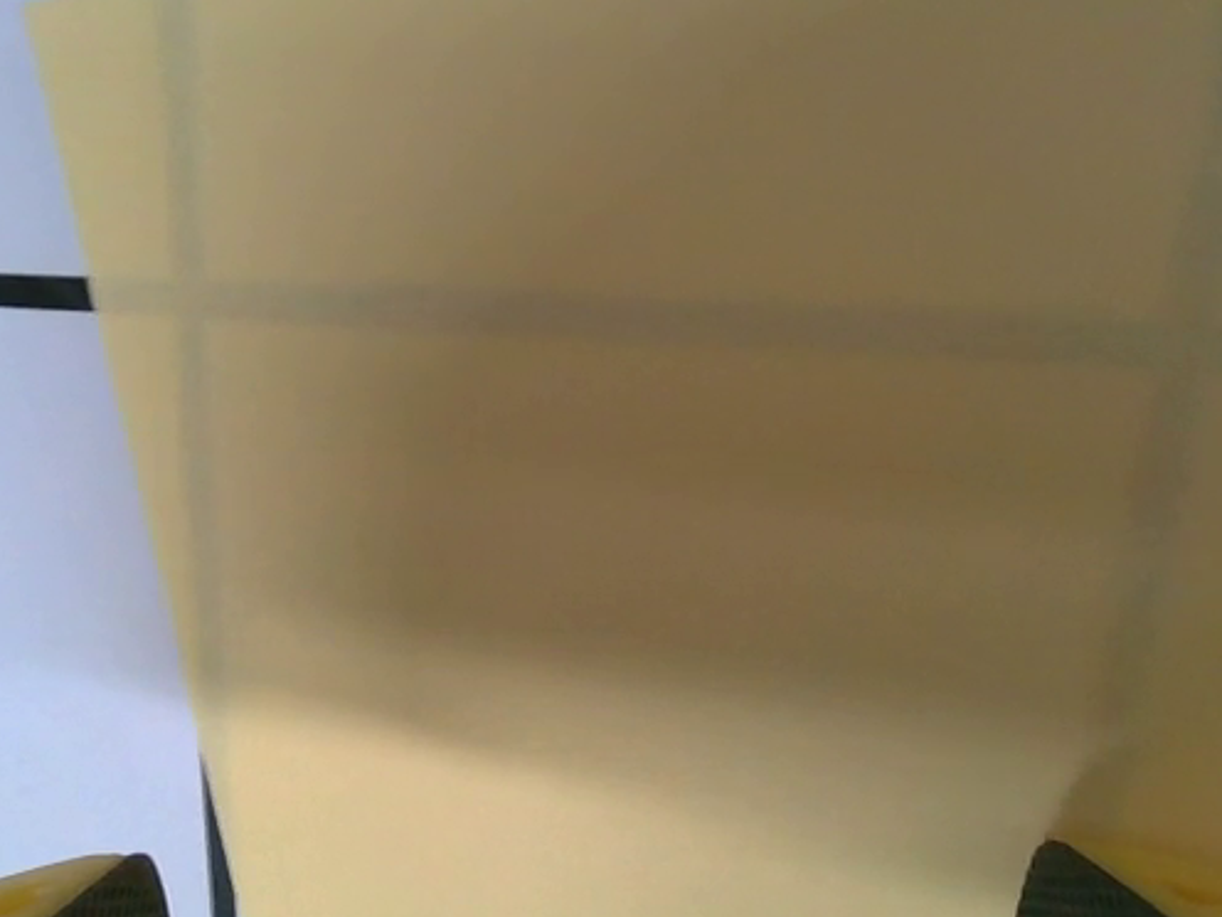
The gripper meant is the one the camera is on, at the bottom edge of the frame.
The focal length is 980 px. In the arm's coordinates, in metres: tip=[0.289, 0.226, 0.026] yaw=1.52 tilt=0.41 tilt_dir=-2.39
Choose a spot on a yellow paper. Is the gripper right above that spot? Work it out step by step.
Yellow paper: at (646, 568)
Spot straight below the gripper: (636, 819)
Error right in the image ≈ 0.003 m
Error up in the image ≈ 0.029 m
Image right, in the arm's axes = (cos(yaw), sin(yaw)) = (cos(1.52), sin(1.52)) = (0.051, 0.999)
Image up, in the arm's axes = (-sin(yaw), cos(yaw)) = (-0.999, 0.051)
Move = error right × image right + error up × image up = 0.003 × (0.051, 0.999) + 0.029 × (-0.999, 0.051) = (-0.029, 0.004) m
Target = tip + move = (0.289, 0.226) + (-0.029, 0.004) = (0.260, 0.230) m
Distance to move = √((-0.029)² + 0.004²) = 0.029 m
Lined up (within 0.02 m)? 0.029 ≥ 0.02, so no
